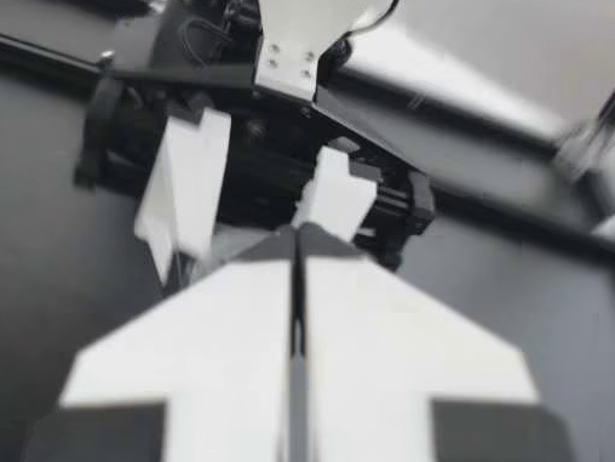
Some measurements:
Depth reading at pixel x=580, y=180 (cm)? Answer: 69 centimeters
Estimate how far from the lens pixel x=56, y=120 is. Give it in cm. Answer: 50 centimeters
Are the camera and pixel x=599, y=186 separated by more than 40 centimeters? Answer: yes
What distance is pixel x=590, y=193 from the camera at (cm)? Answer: 68 centimeters
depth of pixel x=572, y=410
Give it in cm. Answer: 47 centimeters
